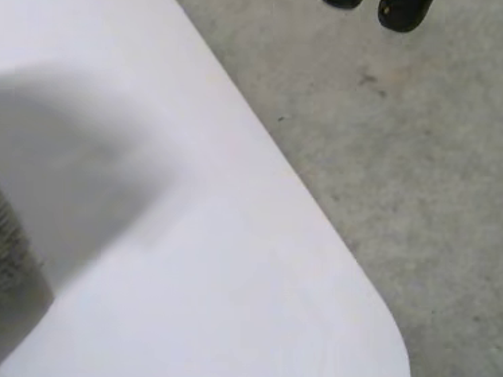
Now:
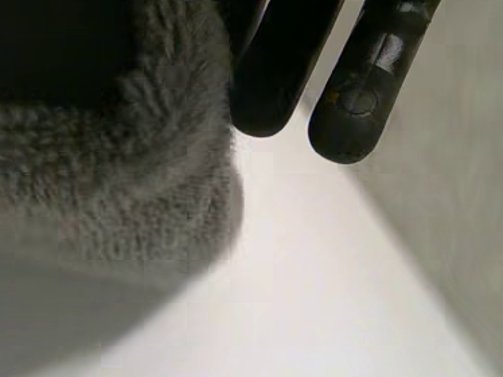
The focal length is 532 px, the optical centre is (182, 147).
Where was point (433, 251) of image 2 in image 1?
[267, 79]
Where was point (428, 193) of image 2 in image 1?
[260, 11]
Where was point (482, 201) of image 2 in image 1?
[317, 16]
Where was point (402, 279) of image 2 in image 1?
[228, 108]
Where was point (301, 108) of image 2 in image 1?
out of view
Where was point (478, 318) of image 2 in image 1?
[312, 151]
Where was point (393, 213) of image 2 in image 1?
[223, 39]
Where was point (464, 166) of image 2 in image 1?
out of view
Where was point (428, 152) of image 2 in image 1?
out of view
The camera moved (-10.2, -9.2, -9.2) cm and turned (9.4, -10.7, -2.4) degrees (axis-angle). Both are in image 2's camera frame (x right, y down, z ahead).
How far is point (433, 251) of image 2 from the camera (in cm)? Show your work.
In image 1: (267, 79)
Lens distortion: small
Without the rotation = (267, 79) rotated by (-9.4, 10.7, 2.4) degrees = (374, 172)
Parallax in y = 172 - 251 = -79 px
Pixels from centre = 172 - 147 = 25 px
Depth = (focal length * move down - pixels from centre * move ahead) / parallax = (532 * (-9.2) - 25 * (-9.2)) / (-79) = (-4894.4 - (-230)) / (-79) = -4664.4 / (-79) = 59.0 cm
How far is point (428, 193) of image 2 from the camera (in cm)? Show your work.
In image 1: (260, 11)
Lens distortion: small
Without the rotation = (260, 11) rotated by (-9.4, 10.7, 2.4) degrees = (366, 103)
Parallax in y = 103 - 193 = -90 px
Pixels from centre = 103 - 147 = -44 px
Depth = (focal length * move down - pixels from centre * move ahead) / parallax = (532 * (-9.2) - (-44) * (-9.2)) / (-90) = (-4894.4 - 404.8) / (-90) = -5299.2 / (-90) = 58.9 cm
